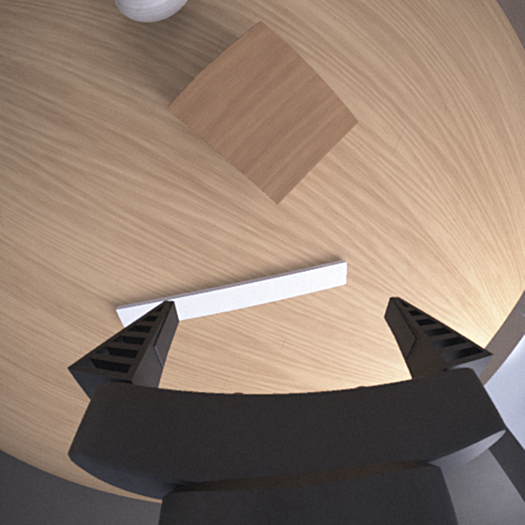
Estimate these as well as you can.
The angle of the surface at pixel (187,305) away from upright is 90 deg.
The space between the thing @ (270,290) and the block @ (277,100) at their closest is 62 millimeters.
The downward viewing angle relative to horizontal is 62 deg.
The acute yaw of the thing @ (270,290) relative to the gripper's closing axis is 7 deg.
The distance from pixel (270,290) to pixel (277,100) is 127 millimeters.
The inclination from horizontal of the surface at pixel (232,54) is 0 deg.
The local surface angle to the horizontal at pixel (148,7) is 67 deg.
